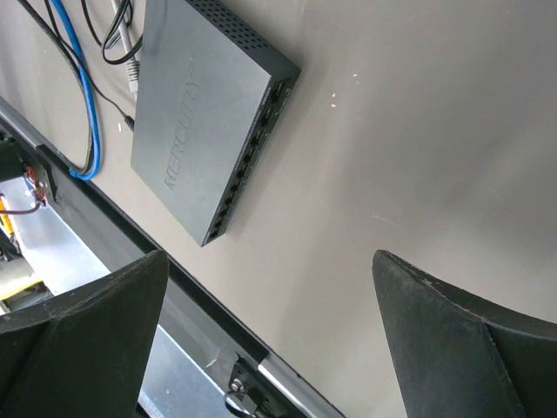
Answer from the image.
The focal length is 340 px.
For the spot at x=338, y=229 and the spot at x=6, y=164, whose distance to the camera is larger?
A: the spot at x=6, y=164 B: the spot at x=338, y=229
Answer:
A
Which is closer to where the photo was taken from, the spot at x=162, y=76 or the spot at x=72, y=175?
A: the spot at x=72, y=175 B: the spot at x=162, y=76
Answer:
B
How far into the scene is the spot at x=186, y=187, counting from the camera?
A: 84.3 cm B: 38.0 cm C: 25.6 cm D: 56.6 cm
Answer:
C
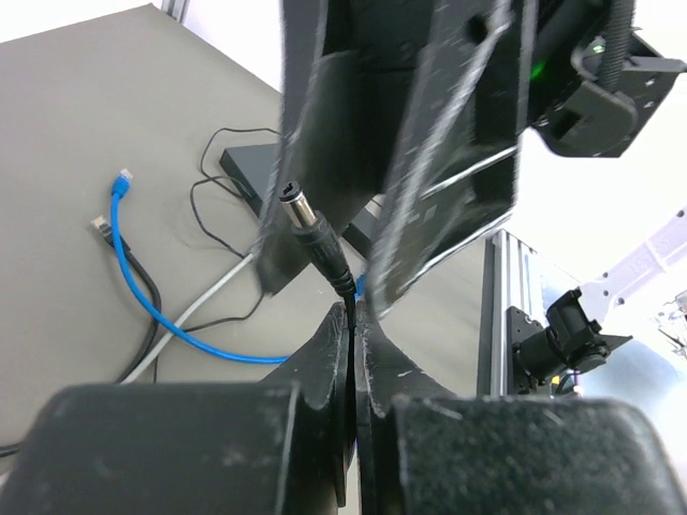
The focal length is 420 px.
For the spot at x=317, y=350 and the spot at x=408, y=464, whose distance to the camera is larger?
A: the spot at x=408, y=464 B: the spot at x=317, y=350
Answer:
B
Which is closer to where the photo was taken from, the spot at x=494, y=209 or the spot at x=458, y=429?
A: the spot at x=458, y=429 B: the spot at x=494, y=209
Answer:
A
How far into the scene is the spot at x=396, y=351, counting from the camera?
A: 9.8 cm B: 33.9 cm C: 18.3 cm D: 63.0 cm
Answer:
A
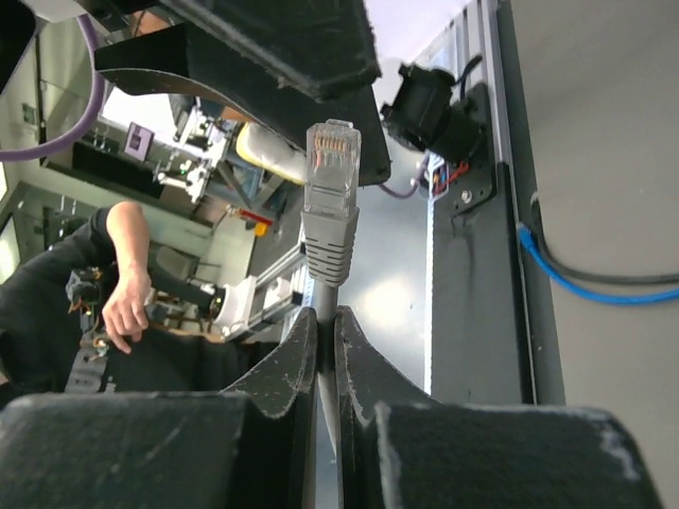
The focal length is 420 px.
For the spot at x=515, y=387 and the spot at x=256, y=473, whose distance to the camera is larger?
A: the spot at x=515, y=387 B: the spot at x=256, y=473
Answer:
A
Which is closer to where the photo was taken from, the spot at x=226, y=185 or the spot at x=441, y=290?
A: the spot at x=441, y=290 B: the spot at x=226, y=185
Answer:
A
How far into the scene is the spot at x=343, y=244, counting from the camera?
A: 10.5 cm B: 5.1 cm C: 45.0 cm D: 21.7 cm
Answer:
A
